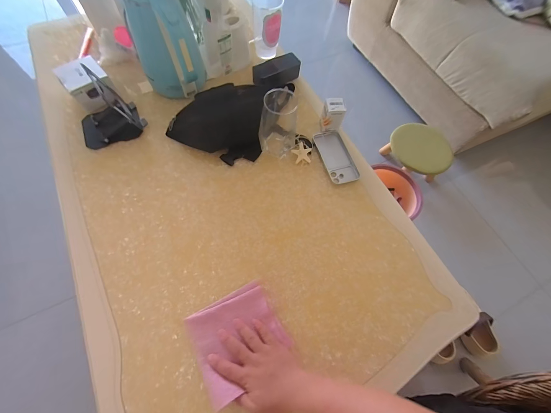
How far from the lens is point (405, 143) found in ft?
3.471

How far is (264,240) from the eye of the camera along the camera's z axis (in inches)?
20.55

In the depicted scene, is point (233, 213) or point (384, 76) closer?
point (233, 213)

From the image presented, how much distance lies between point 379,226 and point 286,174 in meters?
0.244

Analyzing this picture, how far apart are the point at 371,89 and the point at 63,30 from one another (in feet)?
5.307

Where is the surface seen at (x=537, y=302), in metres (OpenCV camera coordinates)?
(1.043, 0.382, 0.975)

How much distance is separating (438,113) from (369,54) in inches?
26.10

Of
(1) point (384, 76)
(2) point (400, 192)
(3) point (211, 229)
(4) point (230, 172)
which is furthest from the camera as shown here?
(1) point (384, 76)

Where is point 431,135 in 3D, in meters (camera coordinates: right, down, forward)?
(0.636, -0.290, 1.002)

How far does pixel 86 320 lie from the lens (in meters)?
0.444

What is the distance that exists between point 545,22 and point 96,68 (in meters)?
1.800

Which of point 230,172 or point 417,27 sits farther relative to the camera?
point 417,27

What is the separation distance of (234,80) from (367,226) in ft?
1.874

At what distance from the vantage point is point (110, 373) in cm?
41.3

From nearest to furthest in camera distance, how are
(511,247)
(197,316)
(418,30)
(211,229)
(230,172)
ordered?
(197,316)
(211,229)
(230,172)
(511,247)
(418,30)

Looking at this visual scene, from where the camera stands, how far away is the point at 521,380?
0.439m

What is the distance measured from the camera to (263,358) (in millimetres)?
404

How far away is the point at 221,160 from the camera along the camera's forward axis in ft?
1.998

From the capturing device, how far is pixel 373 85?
163.5cm

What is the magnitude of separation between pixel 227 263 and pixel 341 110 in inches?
17.37

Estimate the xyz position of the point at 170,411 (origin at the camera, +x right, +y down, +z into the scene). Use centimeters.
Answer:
(-17.0, 33.0, 39.5)

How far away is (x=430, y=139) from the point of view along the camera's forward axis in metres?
1.004

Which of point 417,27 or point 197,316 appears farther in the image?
point 417,27
